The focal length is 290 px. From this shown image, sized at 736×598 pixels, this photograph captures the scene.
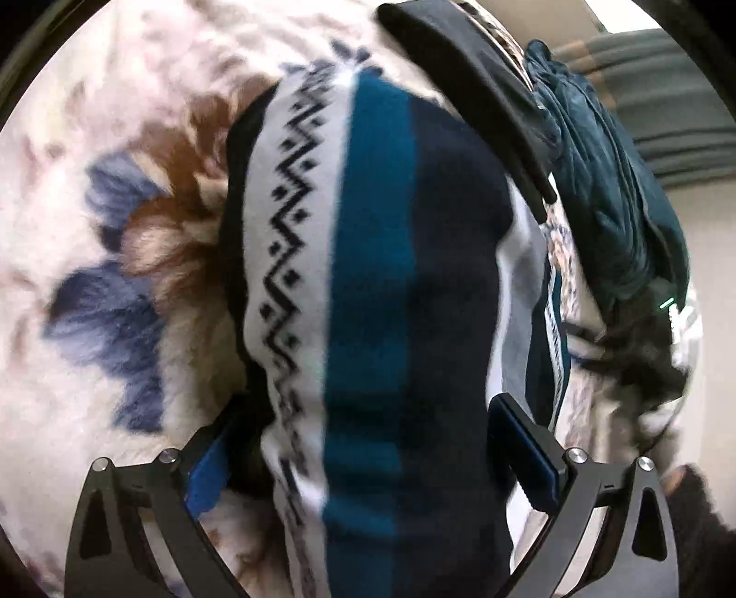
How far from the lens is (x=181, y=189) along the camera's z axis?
0.305 ft

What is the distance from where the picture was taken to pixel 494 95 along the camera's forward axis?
214 mm

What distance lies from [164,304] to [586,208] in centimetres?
63.9

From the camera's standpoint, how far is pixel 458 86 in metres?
0.207

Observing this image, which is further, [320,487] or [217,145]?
[217,145]

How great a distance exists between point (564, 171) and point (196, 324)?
0.636 m

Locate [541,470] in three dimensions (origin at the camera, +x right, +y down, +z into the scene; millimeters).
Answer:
(52, 51, 61)

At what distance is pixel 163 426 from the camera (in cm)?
8.1

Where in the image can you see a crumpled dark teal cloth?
(614, 183)

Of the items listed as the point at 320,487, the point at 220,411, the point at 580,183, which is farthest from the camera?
the point at 580,183

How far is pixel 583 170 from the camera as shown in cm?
41.5

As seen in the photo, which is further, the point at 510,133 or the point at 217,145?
the point at 510,133

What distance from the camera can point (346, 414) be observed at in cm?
6.7

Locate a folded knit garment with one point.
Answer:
(383, 285)

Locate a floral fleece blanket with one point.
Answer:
(114,206)

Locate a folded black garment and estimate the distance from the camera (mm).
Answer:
[466, 86], 207 mm

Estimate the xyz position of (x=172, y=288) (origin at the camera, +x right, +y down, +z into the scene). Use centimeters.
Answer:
(-7.6, -0.5, 9.1)

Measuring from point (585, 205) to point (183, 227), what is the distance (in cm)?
62.4

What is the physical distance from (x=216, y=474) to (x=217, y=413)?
0.102ft

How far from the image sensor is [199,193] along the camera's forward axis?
0.097 m

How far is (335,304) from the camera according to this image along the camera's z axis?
0.064m
